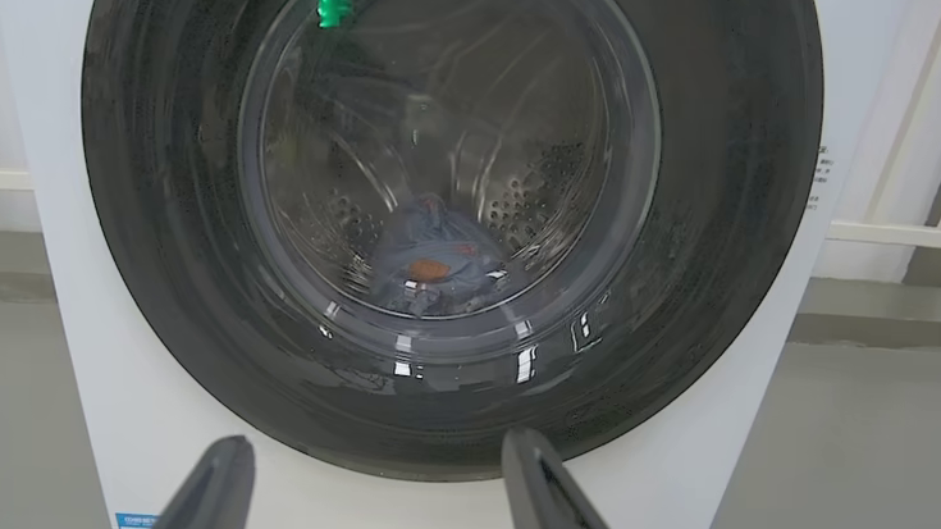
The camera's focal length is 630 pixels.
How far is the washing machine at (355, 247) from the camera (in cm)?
46.0
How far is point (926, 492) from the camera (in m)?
0.857
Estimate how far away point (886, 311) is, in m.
1.266
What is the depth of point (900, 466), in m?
0.913
